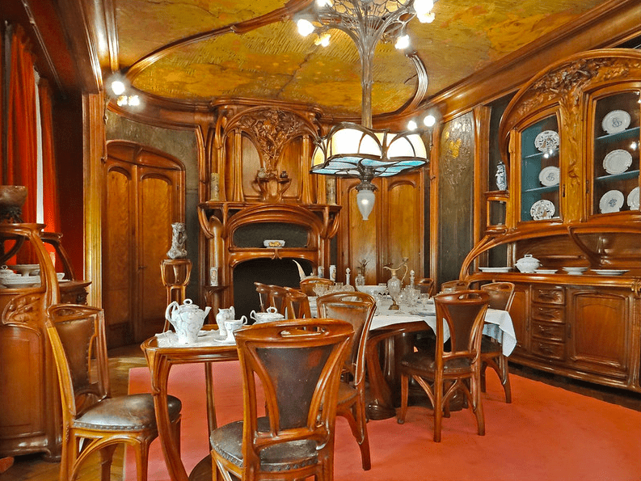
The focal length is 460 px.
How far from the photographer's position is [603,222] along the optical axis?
4106 mm

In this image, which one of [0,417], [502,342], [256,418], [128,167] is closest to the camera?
[256,418]

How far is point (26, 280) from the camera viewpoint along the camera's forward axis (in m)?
2.79

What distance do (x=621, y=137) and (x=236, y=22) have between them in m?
3.75

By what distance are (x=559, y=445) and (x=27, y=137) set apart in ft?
14.5

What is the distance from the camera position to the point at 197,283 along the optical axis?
6801 mm

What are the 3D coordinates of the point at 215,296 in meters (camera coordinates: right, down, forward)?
(-1.50, 0.79, 6.48)

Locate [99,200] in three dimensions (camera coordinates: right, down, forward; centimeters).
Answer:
(-233, -42, 482)

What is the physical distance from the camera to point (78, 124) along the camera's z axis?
5.16 m

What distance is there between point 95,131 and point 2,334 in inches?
113

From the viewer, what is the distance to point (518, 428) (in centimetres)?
307

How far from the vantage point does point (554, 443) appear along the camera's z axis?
2.81 metres

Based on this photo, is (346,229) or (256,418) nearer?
(256,418)

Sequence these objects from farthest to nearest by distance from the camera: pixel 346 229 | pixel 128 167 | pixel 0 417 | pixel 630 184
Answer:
1. pixel 346 229
2. pixel 128 167
3. pixel 630 184
4. pixel 0 417

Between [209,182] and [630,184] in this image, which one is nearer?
[630,184]

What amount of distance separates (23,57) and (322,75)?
10.9 feet

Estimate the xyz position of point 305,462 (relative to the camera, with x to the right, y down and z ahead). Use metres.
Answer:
(-0.05, 0.82, 1.67)

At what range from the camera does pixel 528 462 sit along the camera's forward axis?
2565mm

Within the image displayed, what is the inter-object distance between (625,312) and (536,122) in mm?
2173

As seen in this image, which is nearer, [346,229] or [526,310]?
[526,310]

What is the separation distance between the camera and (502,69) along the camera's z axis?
5.38 metres

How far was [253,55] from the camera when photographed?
5.24 m

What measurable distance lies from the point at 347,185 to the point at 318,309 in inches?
192
